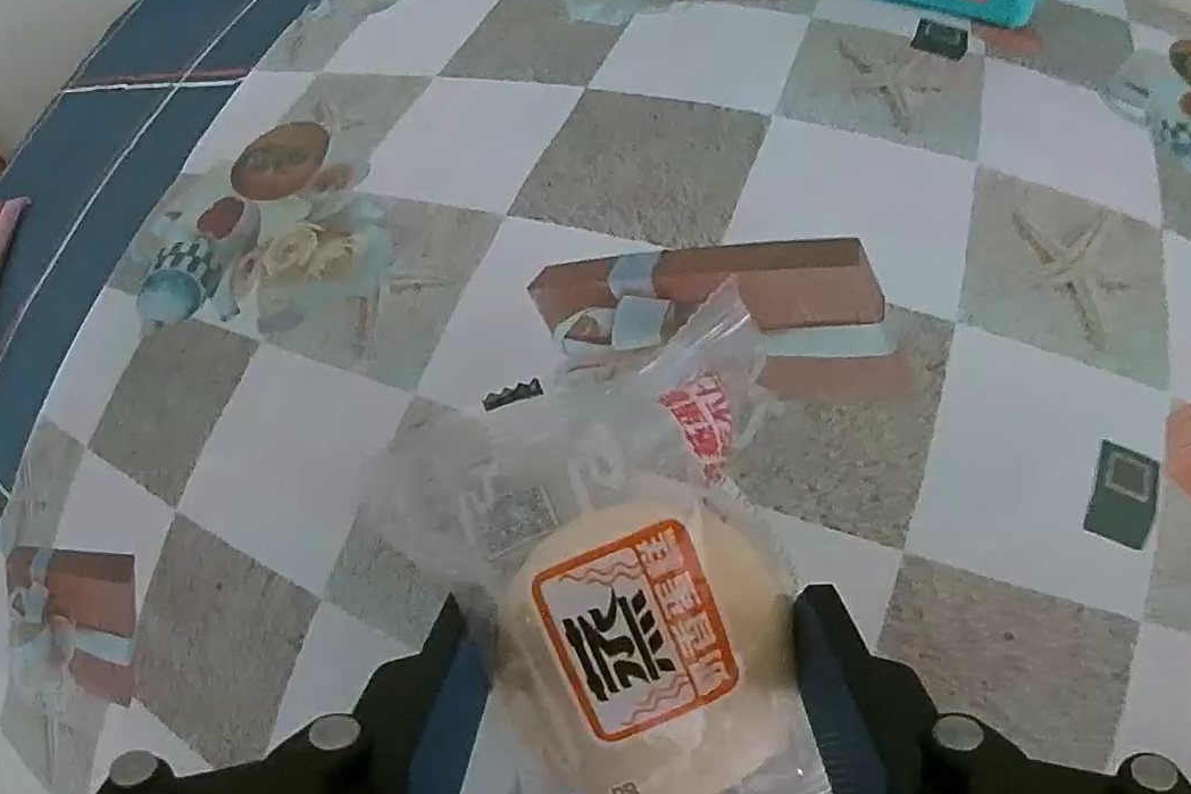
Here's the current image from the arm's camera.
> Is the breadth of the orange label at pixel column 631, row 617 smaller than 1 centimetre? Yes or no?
No.
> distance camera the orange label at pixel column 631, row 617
3.9 inches.
